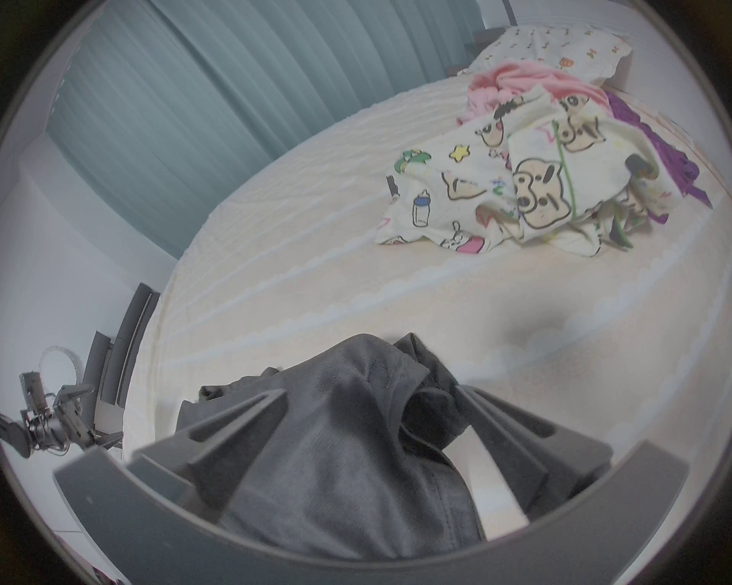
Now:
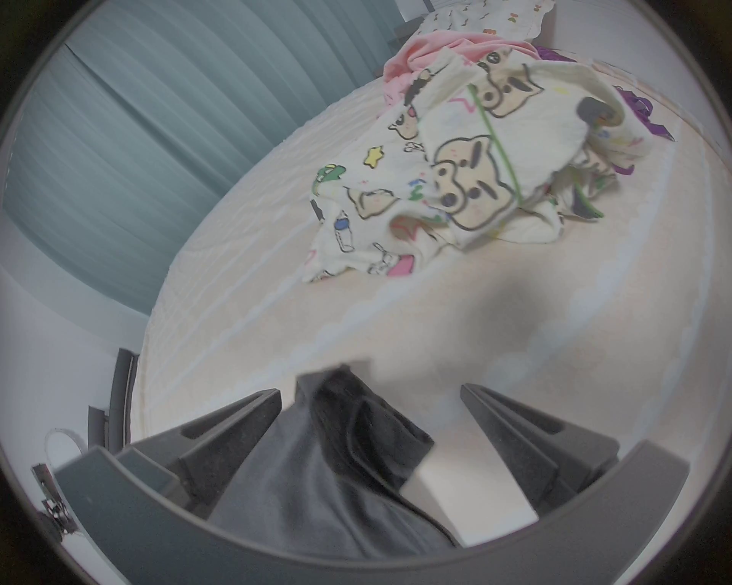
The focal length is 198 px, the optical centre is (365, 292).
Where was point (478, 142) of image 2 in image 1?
[552, 165]
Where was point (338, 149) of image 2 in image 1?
[413, 137]
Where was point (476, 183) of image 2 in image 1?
[545, 194]
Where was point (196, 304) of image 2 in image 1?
[243, 250]
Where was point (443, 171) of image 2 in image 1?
[522, 180]
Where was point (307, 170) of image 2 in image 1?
[378, 149]
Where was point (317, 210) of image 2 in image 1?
[392, 186]
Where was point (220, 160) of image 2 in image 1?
[279, 124]
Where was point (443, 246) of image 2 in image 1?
[506, 239]
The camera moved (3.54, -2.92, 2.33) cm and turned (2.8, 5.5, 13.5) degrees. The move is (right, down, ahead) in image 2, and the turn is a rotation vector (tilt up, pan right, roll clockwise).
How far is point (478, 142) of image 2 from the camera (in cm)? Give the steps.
Match in image 1: (552, 165)
Lens distortion: too large to triangulate
Estimated depth ≈ 7.7 cm
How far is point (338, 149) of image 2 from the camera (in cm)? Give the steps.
Match in image 1: (413, 137)
Lens distortion: too large to triangulate
Estimated depth ≈ 30.5 cm
